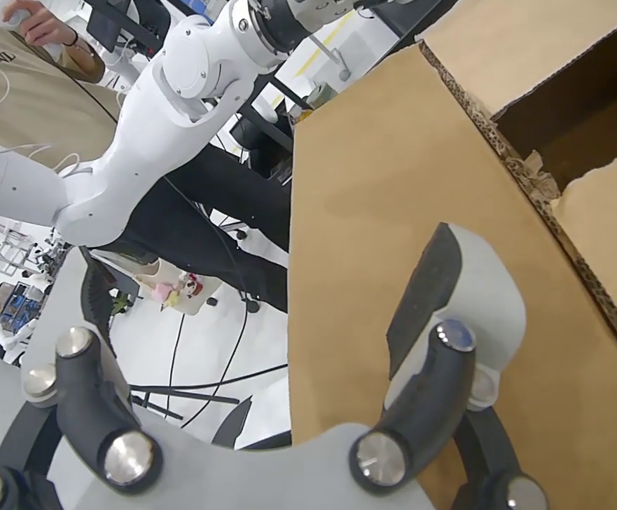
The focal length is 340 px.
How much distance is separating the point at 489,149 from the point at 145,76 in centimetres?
37.3

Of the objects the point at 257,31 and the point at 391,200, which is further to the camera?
the point at 257,31

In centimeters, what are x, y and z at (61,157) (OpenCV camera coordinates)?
(-48.9, -18.2, 59.7)

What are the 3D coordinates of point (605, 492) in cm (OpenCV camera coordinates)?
(7.9, 6.3, 9.9)

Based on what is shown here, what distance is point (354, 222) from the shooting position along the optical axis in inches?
8.40

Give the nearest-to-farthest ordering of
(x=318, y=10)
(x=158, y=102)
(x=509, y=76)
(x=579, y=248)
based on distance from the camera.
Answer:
1. (x=579, y=248)
2. (x=509, y=76)
3. (x=318, y=10)
4. (x=158, y=102)

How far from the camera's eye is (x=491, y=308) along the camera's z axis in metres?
0.08

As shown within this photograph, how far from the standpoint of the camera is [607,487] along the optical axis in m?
0.10

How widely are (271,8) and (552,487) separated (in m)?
0.35

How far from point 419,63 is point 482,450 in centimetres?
23.9

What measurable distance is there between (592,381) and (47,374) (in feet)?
0.48

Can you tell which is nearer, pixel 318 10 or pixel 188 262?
pixel 318 10

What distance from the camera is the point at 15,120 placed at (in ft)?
1.82

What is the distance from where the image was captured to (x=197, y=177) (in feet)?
2.50

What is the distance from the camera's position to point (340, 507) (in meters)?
0.06

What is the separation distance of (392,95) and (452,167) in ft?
0.31

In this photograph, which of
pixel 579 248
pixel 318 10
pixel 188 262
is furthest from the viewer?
pixel 188 262

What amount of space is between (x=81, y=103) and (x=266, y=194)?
1.525 feet

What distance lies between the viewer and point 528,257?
0.448 feet

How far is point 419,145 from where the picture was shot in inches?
7.99

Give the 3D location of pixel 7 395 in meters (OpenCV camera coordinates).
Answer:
(-0.277, 0.132, 0.293)

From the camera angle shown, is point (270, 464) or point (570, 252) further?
point (570, 252)

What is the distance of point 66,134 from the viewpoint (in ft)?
1.98
